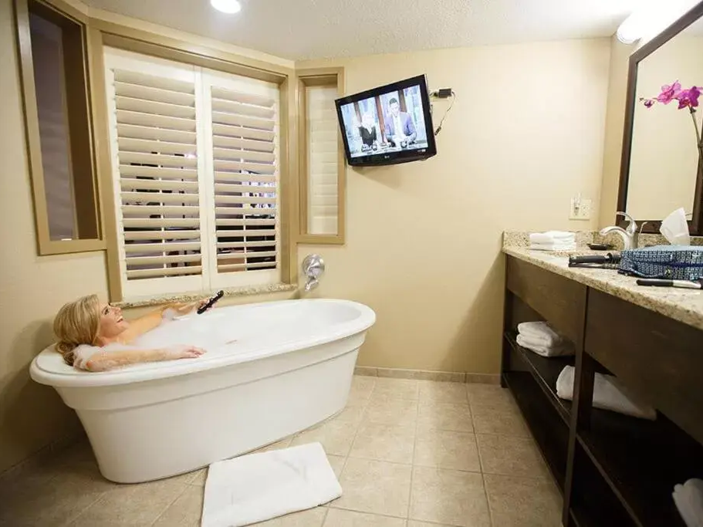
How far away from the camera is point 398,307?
226 centimetres

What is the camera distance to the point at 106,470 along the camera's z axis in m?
1.37

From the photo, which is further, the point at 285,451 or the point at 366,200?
the point at 366,200

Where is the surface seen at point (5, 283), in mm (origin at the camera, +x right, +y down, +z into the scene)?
(-1475, 87, 1423)

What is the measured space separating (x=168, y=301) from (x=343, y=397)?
1.20 m

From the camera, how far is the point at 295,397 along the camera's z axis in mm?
1603

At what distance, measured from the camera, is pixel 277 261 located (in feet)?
7.82

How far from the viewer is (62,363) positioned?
4.15 feet

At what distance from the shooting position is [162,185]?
1981mm

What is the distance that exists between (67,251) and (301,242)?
1.26 m

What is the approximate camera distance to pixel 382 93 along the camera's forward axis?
1.89m

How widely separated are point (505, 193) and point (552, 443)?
4.71ft

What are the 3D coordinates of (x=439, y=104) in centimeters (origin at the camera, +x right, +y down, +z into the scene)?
(59, -105, 205)

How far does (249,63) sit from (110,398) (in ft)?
6.66

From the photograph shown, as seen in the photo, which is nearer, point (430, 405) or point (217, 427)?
point (217, 427)

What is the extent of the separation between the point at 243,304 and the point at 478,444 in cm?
164

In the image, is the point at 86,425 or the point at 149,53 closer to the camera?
the point at 86,425

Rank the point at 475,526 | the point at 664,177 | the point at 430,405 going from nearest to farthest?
the point at 475,526 < the point at 664,177 < the point at 430,405

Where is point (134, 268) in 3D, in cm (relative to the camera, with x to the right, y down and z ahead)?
(-132, 3, 199)

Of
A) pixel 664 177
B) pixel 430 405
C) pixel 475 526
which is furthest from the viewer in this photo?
pixel 430 405

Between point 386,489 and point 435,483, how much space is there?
0.21 m

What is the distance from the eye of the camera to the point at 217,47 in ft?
6.66

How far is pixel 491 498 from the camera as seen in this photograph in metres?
1.24
